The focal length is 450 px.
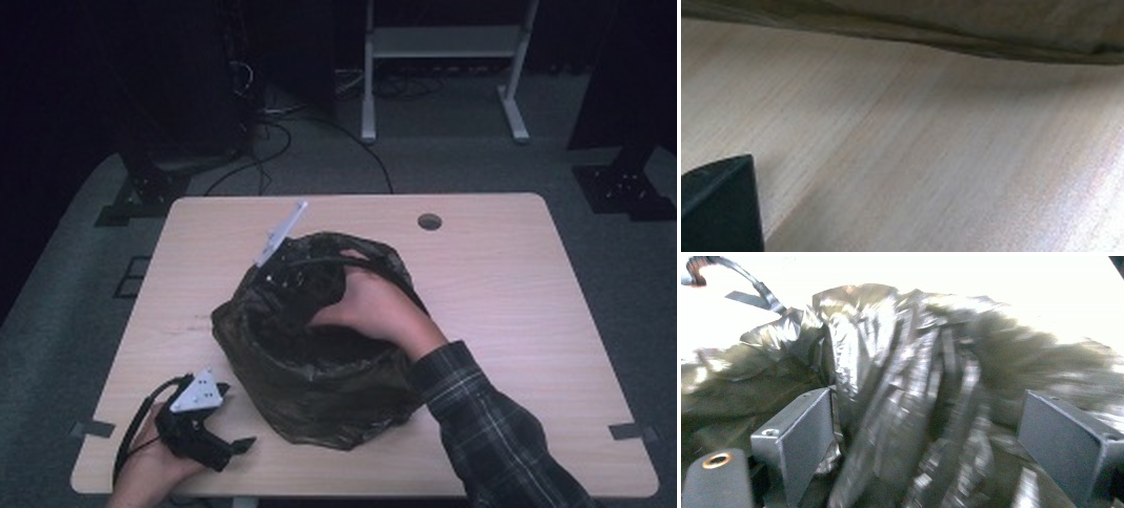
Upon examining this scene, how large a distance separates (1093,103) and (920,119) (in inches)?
1.72

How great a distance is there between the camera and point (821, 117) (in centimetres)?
11.4

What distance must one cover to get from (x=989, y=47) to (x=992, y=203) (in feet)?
0.133

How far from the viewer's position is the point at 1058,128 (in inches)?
4.24

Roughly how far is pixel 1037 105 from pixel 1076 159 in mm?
17

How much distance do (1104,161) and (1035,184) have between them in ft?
0.058

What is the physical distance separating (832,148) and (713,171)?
0.034 m

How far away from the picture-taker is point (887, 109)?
0.372 ft

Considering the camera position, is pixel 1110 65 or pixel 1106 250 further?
pixel 1110 65

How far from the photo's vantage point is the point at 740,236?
7.9 cm

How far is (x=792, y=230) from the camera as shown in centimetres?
10.1

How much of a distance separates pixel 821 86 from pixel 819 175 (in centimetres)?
2.5

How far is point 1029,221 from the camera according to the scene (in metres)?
0.097

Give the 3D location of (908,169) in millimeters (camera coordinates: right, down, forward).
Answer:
(2, 10, 105)

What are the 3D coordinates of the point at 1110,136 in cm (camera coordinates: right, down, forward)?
(5.1, 0.3, 10.6)

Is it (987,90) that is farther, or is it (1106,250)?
(987,90)

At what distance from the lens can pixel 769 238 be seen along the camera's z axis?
0.100 m

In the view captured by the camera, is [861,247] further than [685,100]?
No

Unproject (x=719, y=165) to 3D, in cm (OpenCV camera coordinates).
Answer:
(-3.2, 0.7, 8.2)

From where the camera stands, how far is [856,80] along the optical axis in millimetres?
118

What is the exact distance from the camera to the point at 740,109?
4.59 inches
